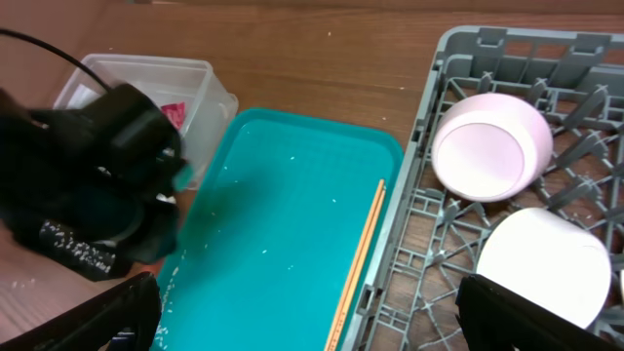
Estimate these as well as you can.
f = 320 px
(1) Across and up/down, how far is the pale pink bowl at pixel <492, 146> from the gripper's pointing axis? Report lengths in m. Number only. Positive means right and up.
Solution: +0.177, -0.032
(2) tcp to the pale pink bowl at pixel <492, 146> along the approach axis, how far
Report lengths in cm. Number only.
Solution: 21.9
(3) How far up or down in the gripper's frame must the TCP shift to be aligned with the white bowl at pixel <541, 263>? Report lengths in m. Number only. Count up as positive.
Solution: -0.103
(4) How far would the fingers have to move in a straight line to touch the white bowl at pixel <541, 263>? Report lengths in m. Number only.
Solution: 0.255
